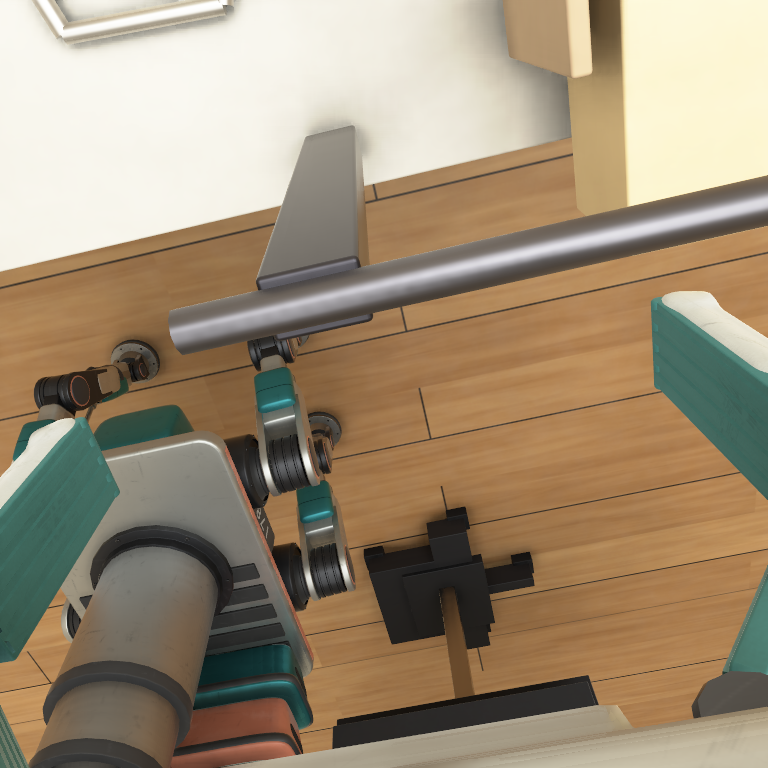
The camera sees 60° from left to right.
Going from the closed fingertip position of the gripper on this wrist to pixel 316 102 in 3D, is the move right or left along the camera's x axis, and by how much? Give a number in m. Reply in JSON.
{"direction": "left", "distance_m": 0.041}

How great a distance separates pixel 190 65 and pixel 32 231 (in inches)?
6.52

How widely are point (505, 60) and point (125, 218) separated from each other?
0.923ft

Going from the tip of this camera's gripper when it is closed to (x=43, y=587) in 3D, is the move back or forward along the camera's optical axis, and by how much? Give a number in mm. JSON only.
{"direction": "back", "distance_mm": 31}

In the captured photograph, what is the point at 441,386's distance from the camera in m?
1.457

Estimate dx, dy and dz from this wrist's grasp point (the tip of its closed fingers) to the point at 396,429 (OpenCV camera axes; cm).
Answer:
(3.2, 9.9, 133.5)

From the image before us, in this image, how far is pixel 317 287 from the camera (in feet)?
0.699

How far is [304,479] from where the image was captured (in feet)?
3.105

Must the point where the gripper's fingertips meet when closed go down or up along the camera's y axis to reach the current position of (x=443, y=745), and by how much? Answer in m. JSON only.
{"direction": "down", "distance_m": 0.027}

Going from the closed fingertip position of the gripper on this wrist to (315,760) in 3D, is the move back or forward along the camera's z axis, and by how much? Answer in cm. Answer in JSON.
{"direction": "back", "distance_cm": 11.4}

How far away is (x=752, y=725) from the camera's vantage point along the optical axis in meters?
0.047

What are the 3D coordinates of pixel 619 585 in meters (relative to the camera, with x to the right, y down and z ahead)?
(0.633, 0.541, 1.788)

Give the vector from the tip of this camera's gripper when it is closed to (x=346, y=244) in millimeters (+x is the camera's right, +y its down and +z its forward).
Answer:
(-9, -51, 54)

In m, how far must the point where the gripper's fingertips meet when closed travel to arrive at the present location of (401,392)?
1.288

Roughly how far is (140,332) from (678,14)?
1233mm

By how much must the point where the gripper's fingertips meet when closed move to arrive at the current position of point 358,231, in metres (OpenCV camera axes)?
(-0.006, -0.059, 0.070)

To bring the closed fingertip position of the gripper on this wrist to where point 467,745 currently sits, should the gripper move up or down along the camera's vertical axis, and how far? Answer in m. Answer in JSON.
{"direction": "down", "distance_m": 0.027}

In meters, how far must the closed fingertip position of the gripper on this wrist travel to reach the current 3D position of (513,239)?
0.076

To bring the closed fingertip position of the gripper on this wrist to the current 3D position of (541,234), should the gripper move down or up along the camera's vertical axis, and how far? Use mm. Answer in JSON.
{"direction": "up", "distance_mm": 51}

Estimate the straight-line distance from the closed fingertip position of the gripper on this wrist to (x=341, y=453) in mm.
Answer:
1374
